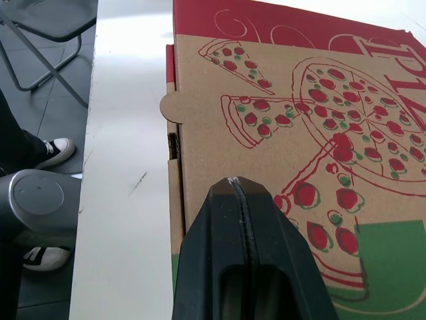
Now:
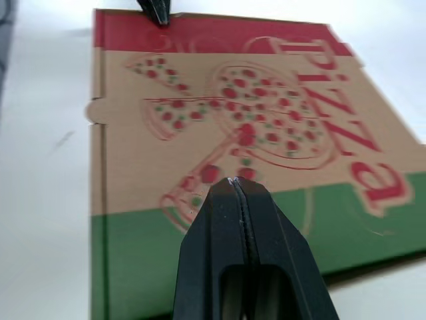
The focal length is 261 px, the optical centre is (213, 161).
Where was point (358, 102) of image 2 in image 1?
out of view
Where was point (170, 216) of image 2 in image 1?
hidden
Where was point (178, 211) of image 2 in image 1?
hidden
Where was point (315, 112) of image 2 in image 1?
[417, 125]
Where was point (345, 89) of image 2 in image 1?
out of view
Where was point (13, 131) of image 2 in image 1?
[95, 149]
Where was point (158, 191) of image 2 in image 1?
hidden
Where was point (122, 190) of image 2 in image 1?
hidden
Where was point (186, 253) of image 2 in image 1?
on the gripper
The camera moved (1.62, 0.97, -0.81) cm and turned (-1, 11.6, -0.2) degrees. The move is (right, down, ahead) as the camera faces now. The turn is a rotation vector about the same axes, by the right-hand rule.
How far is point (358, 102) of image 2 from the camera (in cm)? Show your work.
Match in image 1: out of view, so can't triangulate
Depth by eye: about 20.1 cm
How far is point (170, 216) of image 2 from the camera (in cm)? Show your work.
Match in image 1: hidden, so can't triangulate
Depth by eye: about 11.3 cm
